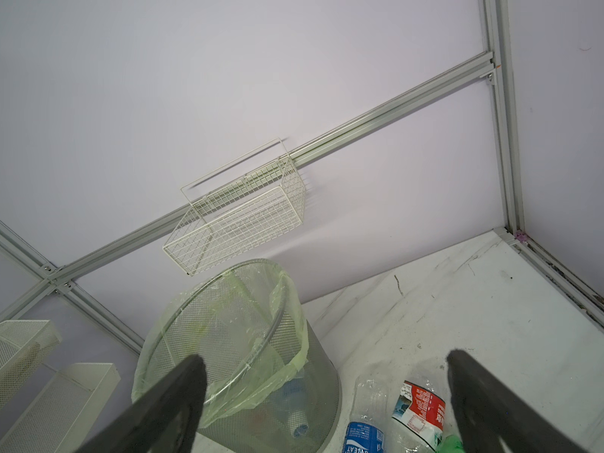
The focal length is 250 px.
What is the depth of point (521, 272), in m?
0.549
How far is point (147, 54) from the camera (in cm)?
47.2
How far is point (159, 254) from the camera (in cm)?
69.9
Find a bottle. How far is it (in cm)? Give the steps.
Position in the image: (419, 412)
Edge pixels: (395, 406), (444, 412)
Size in pixels = sqrt((444 - 395)**2 + (412 - 406)**2) = 49 px
Physical size ~ 7.8 cm
Distance = focal length * physical size / size in pixels = 250 * 7.8 / 49 = 39.8 cm
